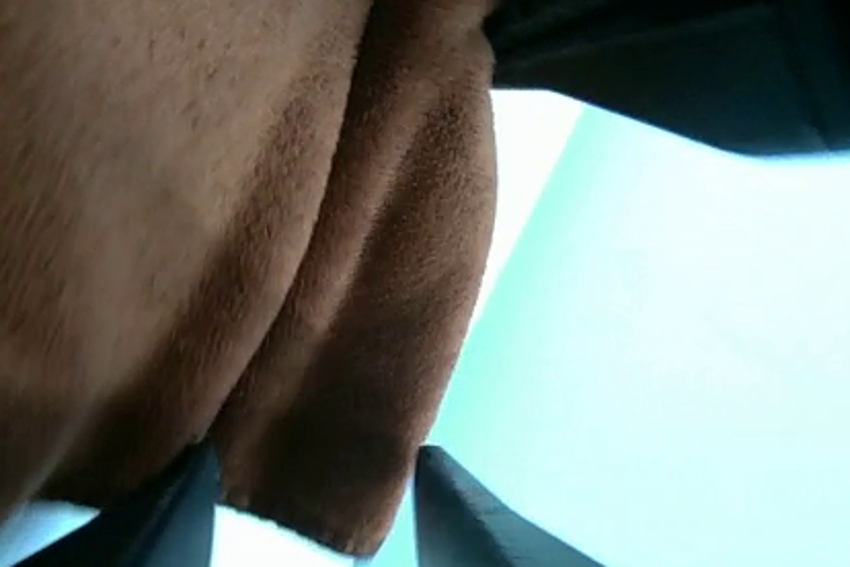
Input: Where does the brown towel at pixel (60, 171) sit laterally compared with the fingertips? Report lengths in centimetres. Use a full sentence.
Output: For the fingers to line up with the brown towel at pixel (60, 171), the hand should shift 2.6 cm left.
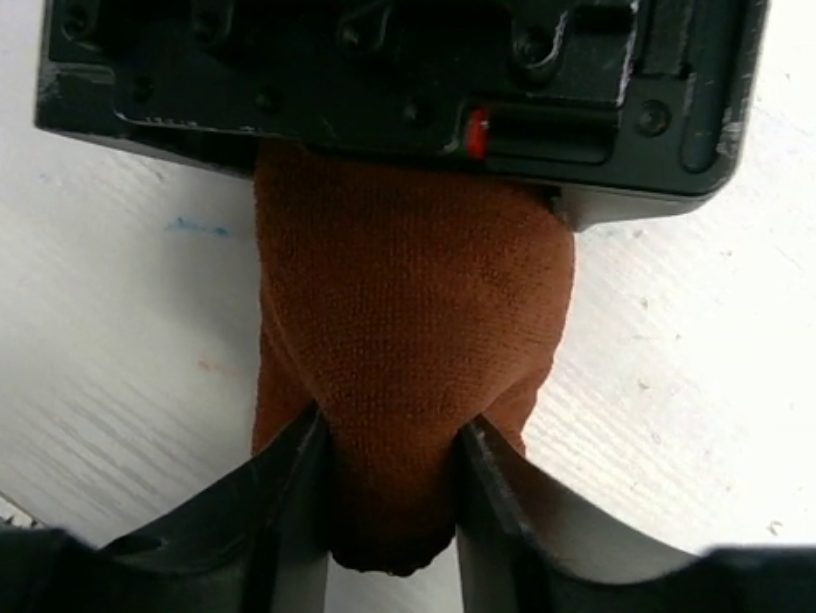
Input: Where does the brown towel at pixel (417, 289) sit laterally compared with the fingertips? Report lengths in centimetres. Use a full sentence.
Output: For the fingers to line up with the brown towel at pixel (417, 289), the hand should shift 0.5 cm right.
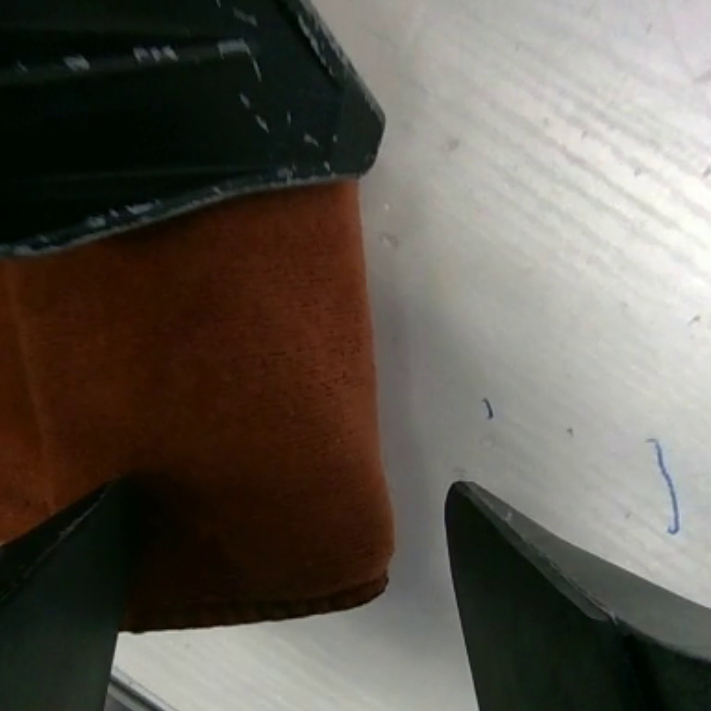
Input: Where does the rust-brown towel at pixel (189, 352) sit laterally compared with the fingertips? Report lengths in centimetres. Use a full sentence.
Output: For the fingers to line up with the rust-brown towel at pixel (189, 352), the hand should shift 1.9 cm left.
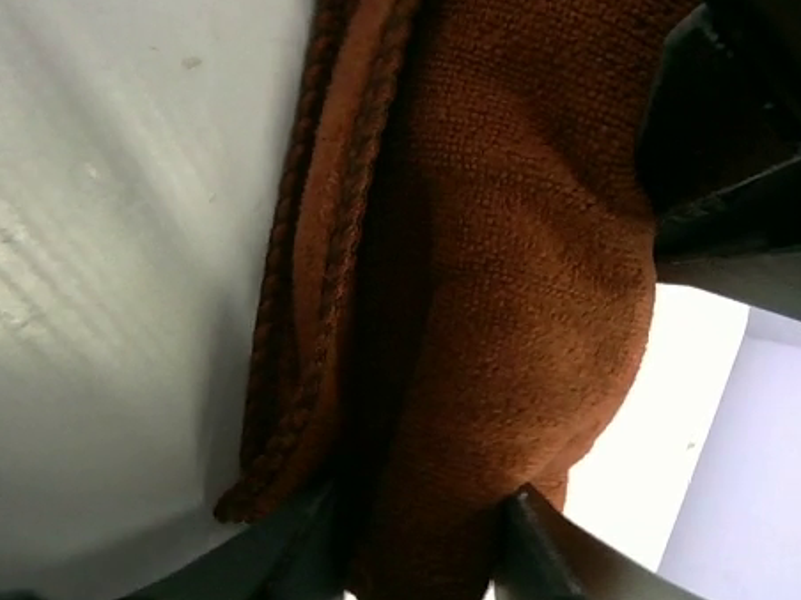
Input: Where does the brown towel at pixel (461, 282) sit laterally compared with the fingertips? Report lengths in centimetres. Use a full sentence.
Output: For the fingers to line up with the brown towel at pixel (461, 282), the hand should shift 0.8 cm right.
